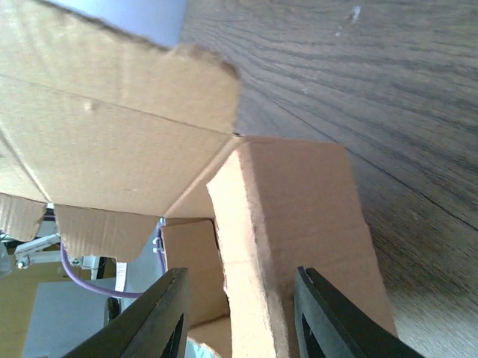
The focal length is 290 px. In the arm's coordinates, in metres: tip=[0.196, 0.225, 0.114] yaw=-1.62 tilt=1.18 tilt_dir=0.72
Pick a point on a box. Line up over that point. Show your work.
Box: at (131, 162)
Where the gripper would land: (265, 283)
Offset right in the image ≈ -0.043 m
Offset up in the image ≈ 0.050 m
Image right, in the arm's axes = (cos(yaw), sin(yaw)) = (cos(-1.62), sin(-1.62)) = (-0.049, -0.999)
Image up, in the arm's axes = (-sin(yaw), cos(yaw)) = (0.999, -0.049)
Move = offset right · image right + offset up · image up = -0.043 · (-0.049, -0.999) + 0.050 · (0.999, -0.049) = (0.052, 0.041) m
New position = tip + move = (0.196, 0.225) + (0.052, 0.041) = (0.248, 0.266) m
Distance to move = √(0.052² + 0.041²) = 0.066 m
Lined up already (within 0.02 m)? 0.066 ≥ 0.02, so no
